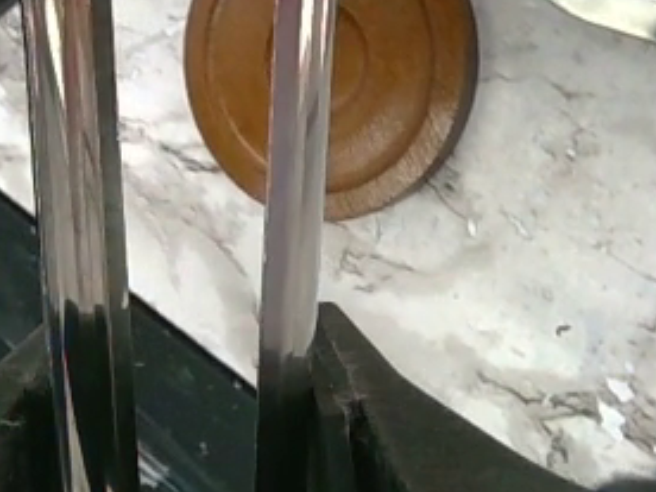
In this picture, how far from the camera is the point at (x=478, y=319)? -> 31.6 cm
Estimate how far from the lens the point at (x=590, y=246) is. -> 29.2 cm
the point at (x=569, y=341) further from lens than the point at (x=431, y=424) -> yes
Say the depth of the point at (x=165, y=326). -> 38.8 cm
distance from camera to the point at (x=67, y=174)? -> 9.7 cm
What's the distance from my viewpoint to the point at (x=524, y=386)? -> 31.3 cm
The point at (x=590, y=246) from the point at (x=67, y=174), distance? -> 22.2 cm
